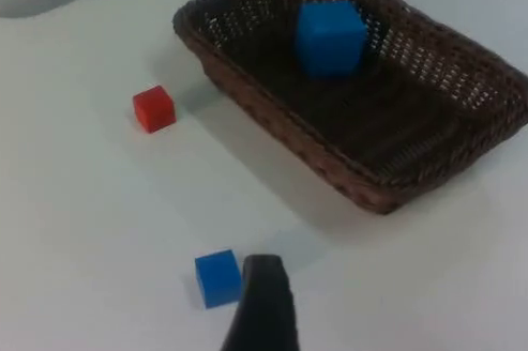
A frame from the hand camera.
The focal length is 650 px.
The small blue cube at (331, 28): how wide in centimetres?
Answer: 6.3
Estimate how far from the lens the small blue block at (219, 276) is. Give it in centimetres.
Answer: 46.3
